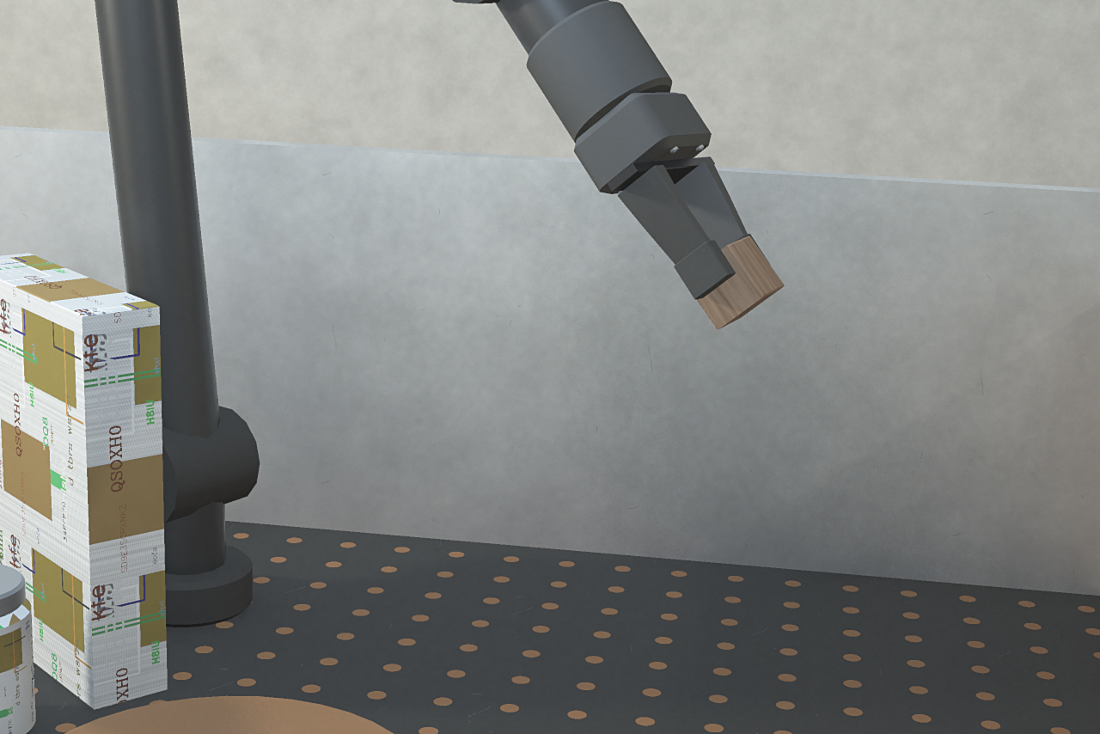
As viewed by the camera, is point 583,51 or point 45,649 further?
point 45,649

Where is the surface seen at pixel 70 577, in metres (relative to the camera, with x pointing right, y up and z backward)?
(-0.320, -0.140, -1.230)

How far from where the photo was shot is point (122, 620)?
122.9 cm

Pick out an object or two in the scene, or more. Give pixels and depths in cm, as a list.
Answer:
- block (741, 284): 103.1 cm

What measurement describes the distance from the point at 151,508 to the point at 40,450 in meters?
0.087

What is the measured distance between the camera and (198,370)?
135.0 cm

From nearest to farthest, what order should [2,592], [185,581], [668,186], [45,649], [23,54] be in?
[668,186], [2,592], [45,649], [185,581], [23,54]

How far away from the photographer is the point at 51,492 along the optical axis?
48.62 inches

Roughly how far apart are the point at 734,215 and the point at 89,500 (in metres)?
0.457

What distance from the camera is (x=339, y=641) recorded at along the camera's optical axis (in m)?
1.354

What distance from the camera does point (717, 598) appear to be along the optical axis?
1.460 metres

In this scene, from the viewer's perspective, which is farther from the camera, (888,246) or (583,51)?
(888,246)

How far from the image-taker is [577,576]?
1496 mm

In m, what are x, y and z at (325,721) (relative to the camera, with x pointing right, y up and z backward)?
(-0.143, -0.226, -1.177)

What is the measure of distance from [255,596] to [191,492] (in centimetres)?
12.7

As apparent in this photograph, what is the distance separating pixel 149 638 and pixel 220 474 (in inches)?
6.23

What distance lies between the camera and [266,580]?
4.804 ft

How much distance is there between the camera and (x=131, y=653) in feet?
4.065
